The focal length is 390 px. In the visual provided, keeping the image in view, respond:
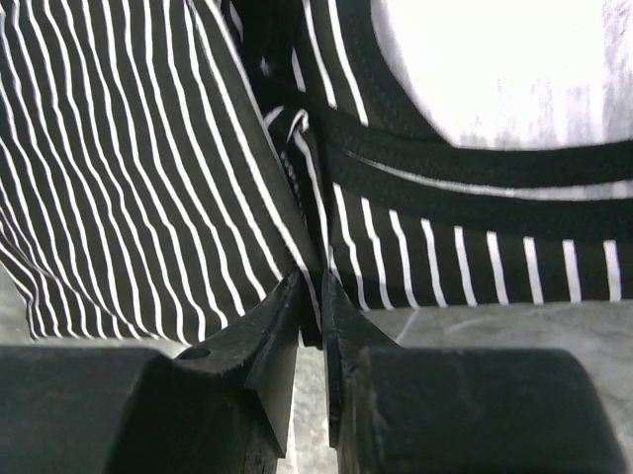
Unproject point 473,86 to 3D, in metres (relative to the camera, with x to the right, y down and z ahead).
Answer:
(0.044, -0.044, 0.114)

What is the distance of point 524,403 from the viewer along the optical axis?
0.101 ft

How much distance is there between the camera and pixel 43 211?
0.188m

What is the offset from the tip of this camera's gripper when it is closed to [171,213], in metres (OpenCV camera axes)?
(-0.058, -0.027, 0.011)

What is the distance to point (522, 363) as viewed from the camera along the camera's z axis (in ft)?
0.107

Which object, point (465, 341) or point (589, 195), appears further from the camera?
point (465, 341)

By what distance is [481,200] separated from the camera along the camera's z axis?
0.115m

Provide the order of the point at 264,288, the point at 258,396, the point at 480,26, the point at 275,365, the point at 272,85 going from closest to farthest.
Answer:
the point at 258,396, the point at 275,365, the point at 480,26, the point at 272,85, the point at 264,288

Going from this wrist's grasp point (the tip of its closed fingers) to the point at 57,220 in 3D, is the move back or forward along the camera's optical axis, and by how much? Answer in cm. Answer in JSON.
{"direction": "forward", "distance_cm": 3.7}

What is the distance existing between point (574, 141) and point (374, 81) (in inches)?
2.33

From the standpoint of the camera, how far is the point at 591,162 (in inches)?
4.12

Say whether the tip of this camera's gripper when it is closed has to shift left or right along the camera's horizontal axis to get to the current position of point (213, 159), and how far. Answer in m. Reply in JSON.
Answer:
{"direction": "left", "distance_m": 0.036}

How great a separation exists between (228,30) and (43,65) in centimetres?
9.9

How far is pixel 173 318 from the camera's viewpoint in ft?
0.574

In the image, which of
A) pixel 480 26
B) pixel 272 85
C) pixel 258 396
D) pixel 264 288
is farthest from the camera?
pixel 264 288

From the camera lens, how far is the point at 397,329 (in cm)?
14.6

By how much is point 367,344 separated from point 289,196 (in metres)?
0.069

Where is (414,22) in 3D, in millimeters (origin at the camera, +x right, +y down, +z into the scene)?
(27, -63, 115)

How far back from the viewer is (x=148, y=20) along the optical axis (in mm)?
139

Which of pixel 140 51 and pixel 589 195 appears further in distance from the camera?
pixel 140 51

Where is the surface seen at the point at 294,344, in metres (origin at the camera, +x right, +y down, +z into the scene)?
(-0.010, 0.038, 0.133)

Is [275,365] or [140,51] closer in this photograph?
[275,365]

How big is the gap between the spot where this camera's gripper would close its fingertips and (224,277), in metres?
0.037

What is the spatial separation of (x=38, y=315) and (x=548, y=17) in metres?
0.263

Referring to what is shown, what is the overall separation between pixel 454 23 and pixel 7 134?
20.4 cm

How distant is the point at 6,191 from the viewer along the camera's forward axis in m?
0.195

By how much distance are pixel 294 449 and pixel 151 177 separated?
0.465 feet
